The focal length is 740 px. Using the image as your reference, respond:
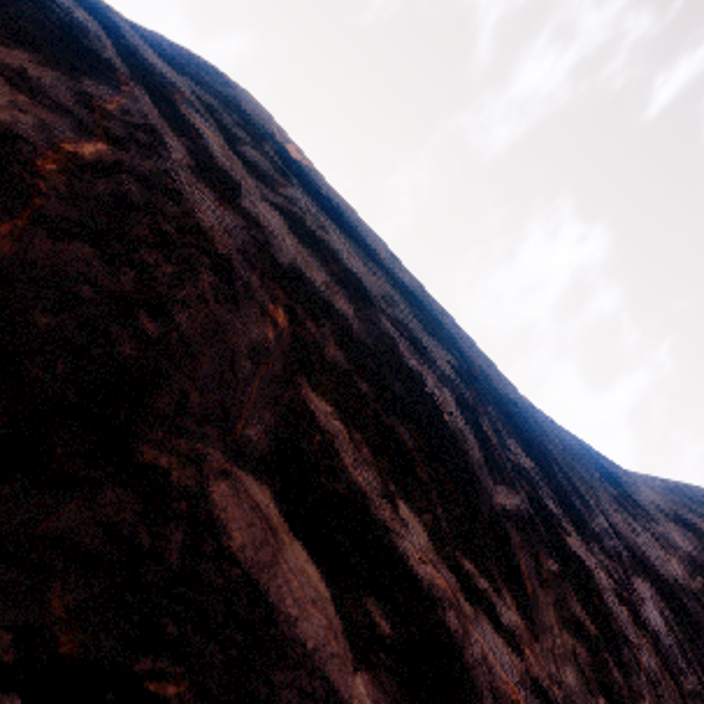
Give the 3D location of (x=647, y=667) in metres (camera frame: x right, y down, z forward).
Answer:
(1.00, 1.07, 2.29)

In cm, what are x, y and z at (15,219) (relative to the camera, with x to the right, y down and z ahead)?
(-45, -17, 111)

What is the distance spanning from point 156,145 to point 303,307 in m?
0.42

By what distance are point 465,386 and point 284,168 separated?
0.89 meters

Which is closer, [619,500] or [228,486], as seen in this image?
[228,486]

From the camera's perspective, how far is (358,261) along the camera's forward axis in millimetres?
2410

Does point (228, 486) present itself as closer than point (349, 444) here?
Yes

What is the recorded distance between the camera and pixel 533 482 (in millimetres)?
2426

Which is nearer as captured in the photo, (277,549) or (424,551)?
(277,549)

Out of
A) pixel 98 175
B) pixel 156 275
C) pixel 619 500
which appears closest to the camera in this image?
pixel 156 275

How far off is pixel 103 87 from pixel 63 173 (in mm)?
422

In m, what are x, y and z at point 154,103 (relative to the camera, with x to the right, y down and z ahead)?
(-0.42, -0.53, 1.82)

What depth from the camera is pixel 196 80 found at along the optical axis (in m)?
2.42

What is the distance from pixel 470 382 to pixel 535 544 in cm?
76

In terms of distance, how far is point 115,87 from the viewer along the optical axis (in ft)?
5.50

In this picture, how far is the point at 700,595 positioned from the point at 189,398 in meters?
4.57

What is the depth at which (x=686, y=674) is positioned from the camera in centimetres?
277

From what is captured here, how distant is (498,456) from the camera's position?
2.26 meters

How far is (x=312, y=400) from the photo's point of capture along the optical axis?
141cm

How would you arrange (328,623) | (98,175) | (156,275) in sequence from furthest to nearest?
(98,175)
(156,275)
(328,623)

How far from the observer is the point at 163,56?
7.56ft

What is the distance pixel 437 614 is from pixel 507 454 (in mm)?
1210

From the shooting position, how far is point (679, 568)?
4.70 metres
